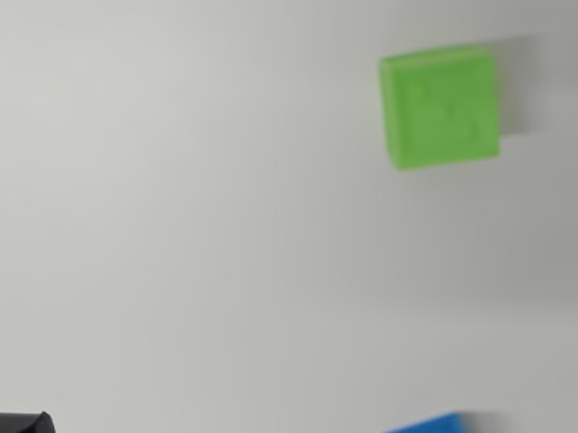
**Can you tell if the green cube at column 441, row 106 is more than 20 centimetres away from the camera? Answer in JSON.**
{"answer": true}

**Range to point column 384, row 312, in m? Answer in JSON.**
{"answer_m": 0.439}

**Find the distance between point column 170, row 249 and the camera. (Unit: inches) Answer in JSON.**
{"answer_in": 17.2}

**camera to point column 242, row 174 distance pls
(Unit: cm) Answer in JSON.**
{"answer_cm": 42.2}

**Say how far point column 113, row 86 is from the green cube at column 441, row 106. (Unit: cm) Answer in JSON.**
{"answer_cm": 18.6}

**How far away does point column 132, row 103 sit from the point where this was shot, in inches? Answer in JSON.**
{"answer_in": 16.4}

